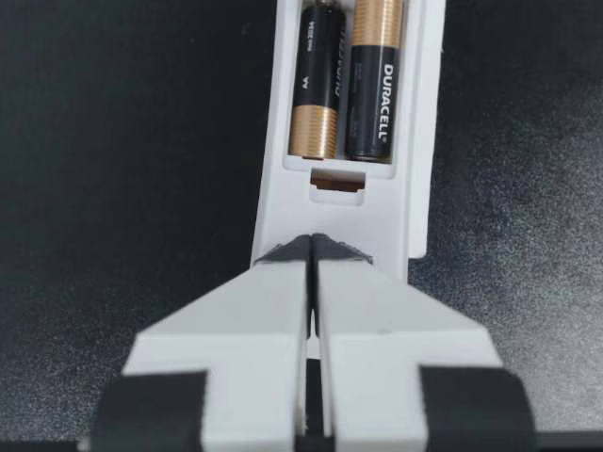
remote in frame: yes
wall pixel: not in this picture
